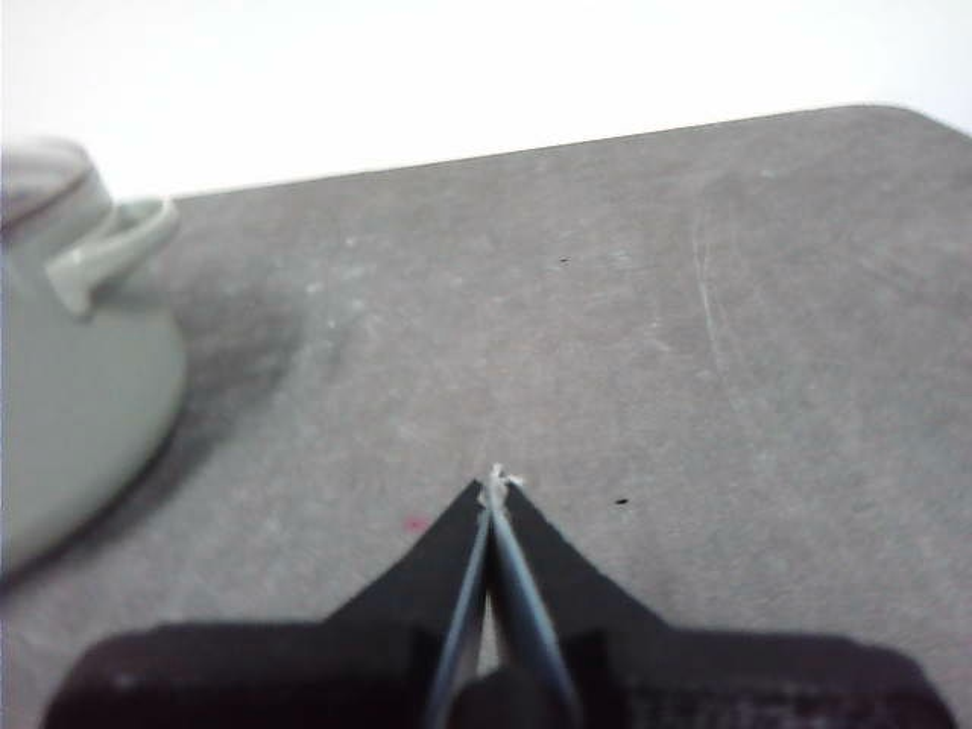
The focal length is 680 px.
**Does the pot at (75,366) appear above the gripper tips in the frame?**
Yes

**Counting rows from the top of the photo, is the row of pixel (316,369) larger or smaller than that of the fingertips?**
Smaller

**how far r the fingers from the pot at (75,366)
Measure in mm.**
Approximately 242 mm

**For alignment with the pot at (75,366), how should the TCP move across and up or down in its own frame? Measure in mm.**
Left by 176 mm, down by 33 mm

